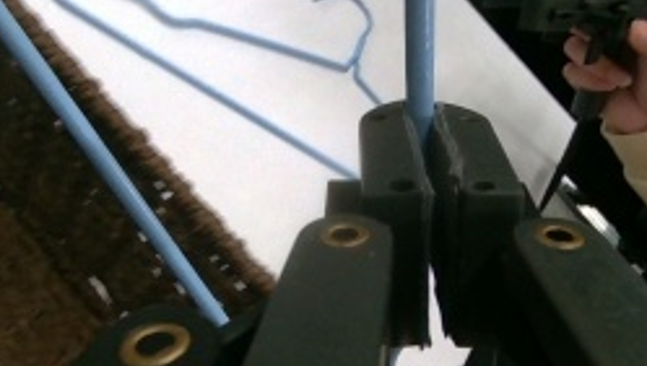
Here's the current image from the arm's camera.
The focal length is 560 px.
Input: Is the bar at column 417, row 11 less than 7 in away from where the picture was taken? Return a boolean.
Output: True
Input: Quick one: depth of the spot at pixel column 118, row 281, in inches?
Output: 10.0 in.
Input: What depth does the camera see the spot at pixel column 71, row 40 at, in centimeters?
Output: 34.6 cm.
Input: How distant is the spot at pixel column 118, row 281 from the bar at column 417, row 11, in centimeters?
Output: 19.6 cm.
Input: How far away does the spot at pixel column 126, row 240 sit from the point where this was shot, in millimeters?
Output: 230 mm.
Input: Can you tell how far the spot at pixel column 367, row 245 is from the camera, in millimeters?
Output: 76 mm.
